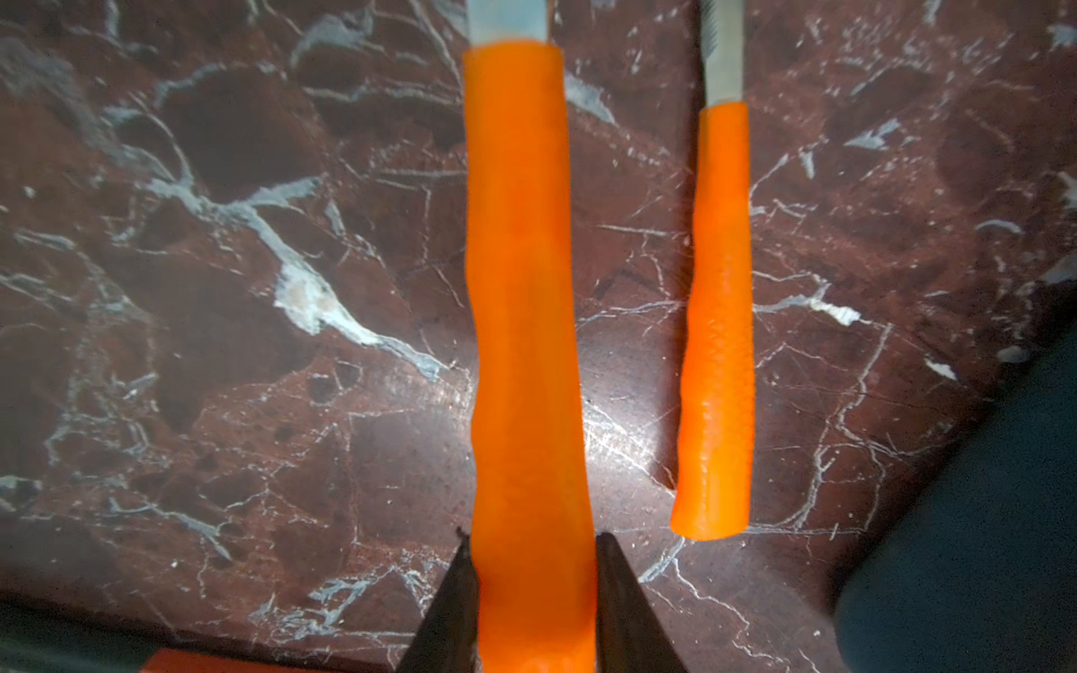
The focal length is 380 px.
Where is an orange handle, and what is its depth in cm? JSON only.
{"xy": [716, 442], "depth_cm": 13.7}
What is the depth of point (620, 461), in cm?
16.1
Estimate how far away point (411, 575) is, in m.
0.178
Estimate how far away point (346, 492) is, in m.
0.164
